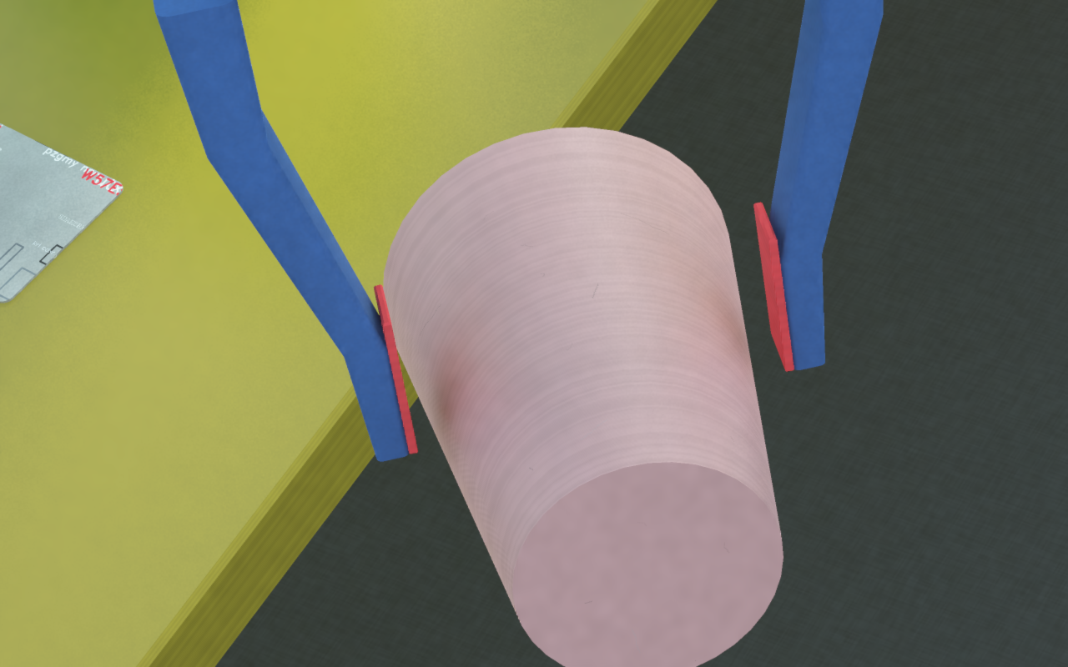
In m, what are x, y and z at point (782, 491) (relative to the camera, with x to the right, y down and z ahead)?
(0.122, 0.078, 1.878)

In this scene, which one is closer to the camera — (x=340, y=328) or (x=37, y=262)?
(x=340, y=328)

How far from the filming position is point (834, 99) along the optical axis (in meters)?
0.698

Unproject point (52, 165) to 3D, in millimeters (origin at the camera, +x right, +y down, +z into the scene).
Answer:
(-144, -50, 1142)

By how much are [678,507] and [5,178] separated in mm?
492

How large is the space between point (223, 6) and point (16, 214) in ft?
1.568

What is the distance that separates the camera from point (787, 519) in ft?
6.121

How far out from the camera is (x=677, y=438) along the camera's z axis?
27.25 inches

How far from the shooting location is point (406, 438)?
0.727 metres

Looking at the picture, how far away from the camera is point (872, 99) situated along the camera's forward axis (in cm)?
204.6

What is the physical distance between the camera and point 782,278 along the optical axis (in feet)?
2.367

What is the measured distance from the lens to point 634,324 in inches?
28.16

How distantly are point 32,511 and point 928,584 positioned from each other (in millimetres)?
841

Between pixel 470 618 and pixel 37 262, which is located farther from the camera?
pixel 470 618

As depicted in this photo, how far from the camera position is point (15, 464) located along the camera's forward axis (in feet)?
3.498

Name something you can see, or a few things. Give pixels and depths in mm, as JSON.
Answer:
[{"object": "cup", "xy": [593, 393], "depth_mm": 701}]

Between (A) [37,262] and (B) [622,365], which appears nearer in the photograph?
(B) [622,365]

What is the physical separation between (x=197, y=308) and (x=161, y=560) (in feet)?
0.301
